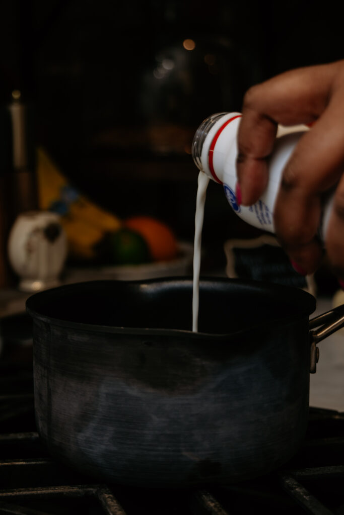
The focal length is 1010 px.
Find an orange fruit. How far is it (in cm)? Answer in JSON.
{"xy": [155, 236], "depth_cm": 128.3}
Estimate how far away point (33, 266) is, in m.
1.142
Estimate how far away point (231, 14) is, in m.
1.735
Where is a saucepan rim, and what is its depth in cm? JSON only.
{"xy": [267, 288], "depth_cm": 71.8}
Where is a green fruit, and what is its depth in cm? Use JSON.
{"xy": [128, 248], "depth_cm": 123.2}
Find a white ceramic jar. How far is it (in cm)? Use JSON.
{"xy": [38, 249], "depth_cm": 113.2}
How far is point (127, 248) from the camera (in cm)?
123.1
